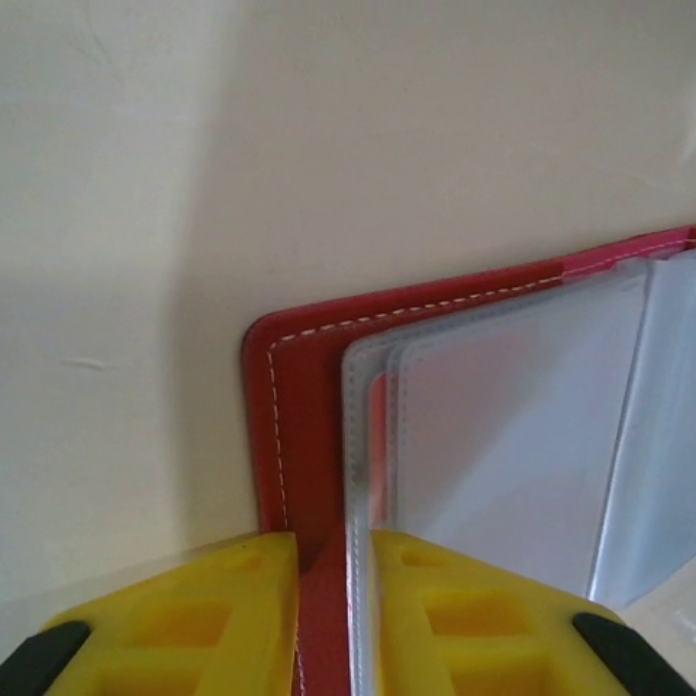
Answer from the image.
my fingertips and the red cover @ column 293, row 348: how far apart? (in m) Answer in JSON. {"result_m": 0.038}
